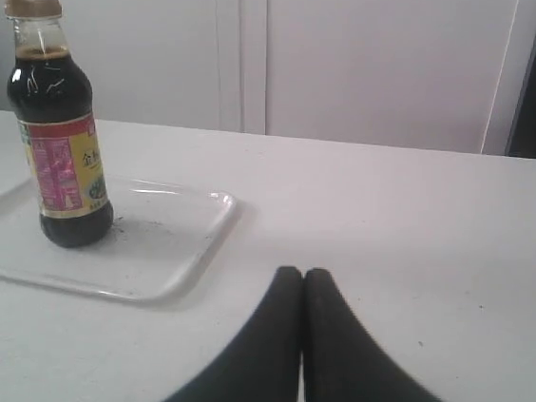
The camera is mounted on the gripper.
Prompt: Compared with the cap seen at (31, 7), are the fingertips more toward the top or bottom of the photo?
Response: Bottom.

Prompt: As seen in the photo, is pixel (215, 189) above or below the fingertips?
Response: Above.

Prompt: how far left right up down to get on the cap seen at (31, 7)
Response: 8.1 inches left, 2.7 inches up.

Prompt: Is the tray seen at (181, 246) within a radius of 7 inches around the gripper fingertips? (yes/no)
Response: No.

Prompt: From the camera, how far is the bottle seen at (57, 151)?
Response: 16.2 inches.

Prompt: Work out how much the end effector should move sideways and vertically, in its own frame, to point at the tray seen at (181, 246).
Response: 4.6 inches left, 6.1 inches down.

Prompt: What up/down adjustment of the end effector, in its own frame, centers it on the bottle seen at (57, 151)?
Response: 1.9 inches down.

